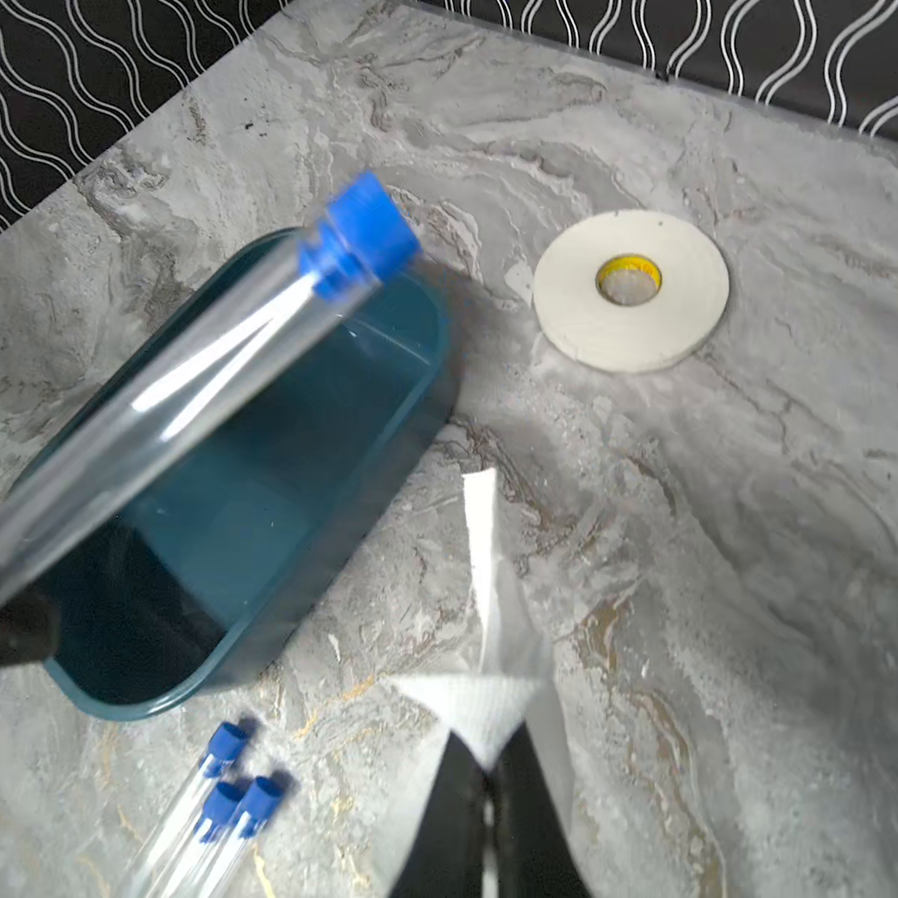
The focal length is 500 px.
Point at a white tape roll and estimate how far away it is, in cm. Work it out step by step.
Position in the image: (617, 338)
Edge pixels: (533, 291), (728, 291)
Size in pixels = 728 − 533 = 195 px
Actual size ≈ 12.2 cm
Depth = focal length × actual size ÷ size in pixels = 500 × 12.2 ÷ 195 = 31.3 cm
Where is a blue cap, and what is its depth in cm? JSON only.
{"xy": [363, 216], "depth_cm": 7.9}
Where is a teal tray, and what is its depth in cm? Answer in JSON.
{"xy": [183, 593], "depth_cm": 29.2}
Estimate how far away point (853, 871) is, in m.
0.201
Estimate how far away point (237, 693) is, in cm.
26.7
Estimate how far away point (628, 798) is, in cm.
22.2
